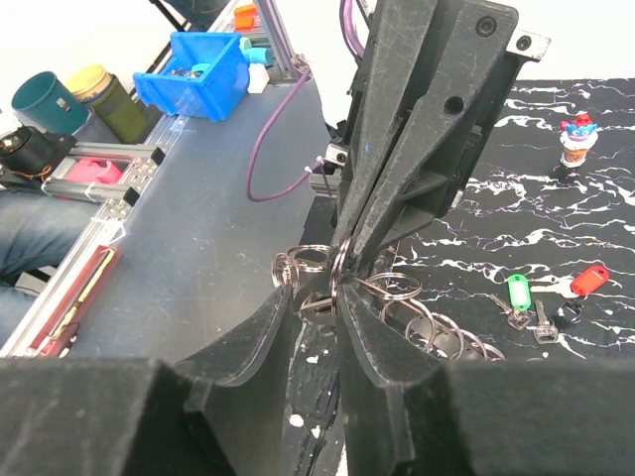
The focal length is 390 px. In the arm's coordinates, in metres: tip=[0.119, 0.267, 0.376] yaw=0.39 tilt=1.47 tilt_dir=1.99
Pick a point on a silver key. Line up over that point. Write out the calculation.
Silver key: pixel (546, 334)
Spot straight below the gripper: (326, 315)
Gap right in the image ≈ 0.184 m
Gap up in the image ≈ 0.096 m (measured in the arm's xy plane; from this camera angle, the point appears below the landing spot)
Image right, in the arm's axes = (cos(yaw), sin(yaw)) = (cos(0.39), sin(0.39)) = (0.925, 0.380)
Image up, in the arm's axes = (-sin(yaw), cos(yaw)) = (-0.380, 0.925)
Move = gap right × image right + gap up × image up = 0.184 × (0.925, 0.380) + 0.096 × (-0.380, 0.925) = (0.134, 0.159) m
Goal = tip + move = (0.119, 0.267) + (0.134, 0.159) = (0.253, 0.426) m
Length of the move = √(0.134² + 0.159²) = 0.208 m
Lined up already (within 0.02 m)? 0.208 ≥ 0.02, so no
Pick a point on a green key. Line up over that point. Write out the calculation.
Green key: pixel (519, 285)
Spot straight below the gripper: (326, 315)
Gap right in the image ≈ 0.172 m
Gap up in the image ≈ 0.161 m
Image right, in the arm's axes = (cos(yaw), sin(yaw)) = (cos(0.39), sin(0.39)) = (0.925, 0.380)
Image up, in the arm's axes = (-sin(yaw), cos(yaw)) = (-0.380, 0.925)
Move = gap right × image right + gap up × image up = 0.172 × (0.925, 0.380) + 0.161 × (-0.380, 0.925) = (0.098, 0.214) m
Goal = tip + move = (0.119, 0.267) + (0.098, 0.214) = (0.217, 0.481) m
Length of the move = √(0.098² + 0.214²) = 0.235 m
Lined up already (within 0.02 m)? 0.235 ≥ 0.02, so no
